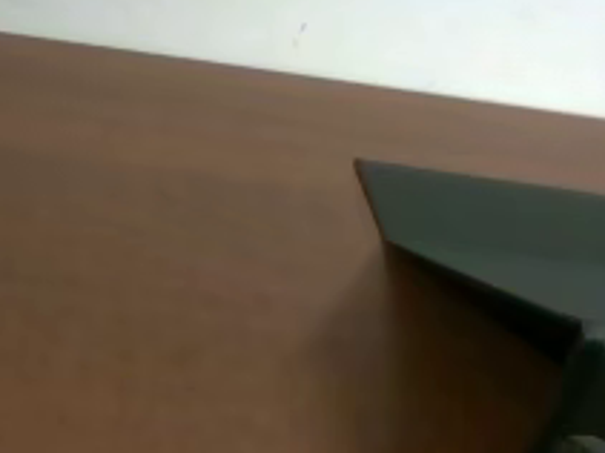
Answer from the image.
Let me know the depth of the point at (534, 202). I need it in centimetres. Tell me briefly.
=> Around 57.1 cm.
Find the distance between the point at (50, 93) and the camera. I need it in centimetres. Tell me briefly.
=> 53.3 cm or so.
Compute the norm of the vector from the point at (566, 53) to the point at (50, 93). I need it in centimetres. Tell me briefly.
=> It's about 35.8 cm.
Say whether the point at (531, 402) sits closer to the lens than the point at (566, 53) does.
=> Yes.
